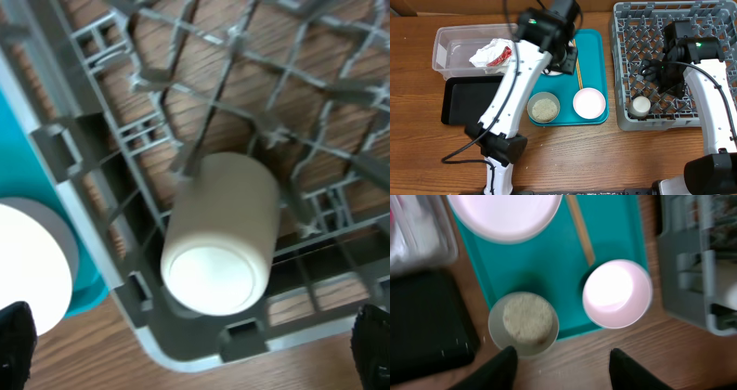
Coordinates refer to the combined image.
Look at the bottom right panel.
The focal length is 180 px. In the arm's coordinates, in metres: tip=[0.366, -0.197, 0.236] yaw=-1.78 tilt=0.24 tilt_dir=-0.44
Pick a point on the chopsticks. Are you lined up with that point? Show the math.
Chopsticks: pixel (579, 230)
Spot straight below the gripper: (556, 282)
Gap right in the picture ≈ 0.040 m
Gap up in the picture ≈ 0.093 m
Picture right, in the arm's axes = (cos(yaw), sin(yaw)) = (cos(-1.78), sin(-1.78)) = (-0.208, -0.978)
Picture up, in the arm's axes = (-sin(yaw), cos(yaw)) = (0.978, -0.208)
Move = gap right · picture right + gap up · picture up = 0.040 · (-0.208, -0.978) + 0.093 · (0.978, -0.208) = (0.083, -0.058) m
New position = tip + move = (0.366, -0.197) + (0.083, -0.058) = (0.449, -0.255) m
Distance to move = √(0.083² + (-0.058)²) = 0.101 m
Lined up (within 0.02 m)? 0.101 ≥ 0.02, so no
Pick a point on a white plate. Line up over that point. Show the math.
White plate: pixel (507, 214)
Spot straight below the gripper: (556, 282)
Gap right in the picture ≈ -0.083 m
Gap up in the picture ≈ 0.117 m
Picture right, in the arm's axes = (cos(yaw), sin(yaw)) = (cos(-1.78), sin(-1.78)) = (-0.208, -0.978)
Picture up, in the arm's axes = (-sin(yaw), cos(yaw)) = (0.978, -0.208)
Move = gap right · picture right + gap up · picture up = -0.083 · (-0.208, -0.978) + 0.117 · (0.978, -0.208) = (0.132, 0.057) m
New position = tip + move = (0.366, -0.197) + (0.132, 0.057) = (0.498, -0.140) m
Distance to move = √(0.132² + 0.057²) = 0.144 m
Already lined up (within 0.02 m)? 0.144 ≥ 0.02, so no
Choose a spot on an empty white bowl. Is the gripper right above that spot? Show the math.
Empty white bowl: pixel (617, 294)
Spot straight below the gripper: (556, 282)
Gap right in the picture ≈ 0.117 m
Gap up in the picture ≈ -0.020 m
Picture right, in the arm's axes = (cos(yaw), sin(yaw)) = (cos(-1.78), sin(-1.78)) = (-0.208, -0.978)
Picture up, in the arm's axes = (-sin(yaw), cos(yaw)) = (0.978, -0.208)
Move = gap right · picture right + gap up · picture up = 0.117 · (-0.208, -0.978) + (-0.020) · (0.978, -0.208) = (-0.044, -0.110) m
New position = tip + move = (0.366, -0.197) + (-0.044, -0.110) = (0.322, -0.307) m
Distance to move = √((-0.044)² + (-0.110)²) = 0.118 m
Lined up (within 0.02 m)? 0.118 ≥ 0.02, so no
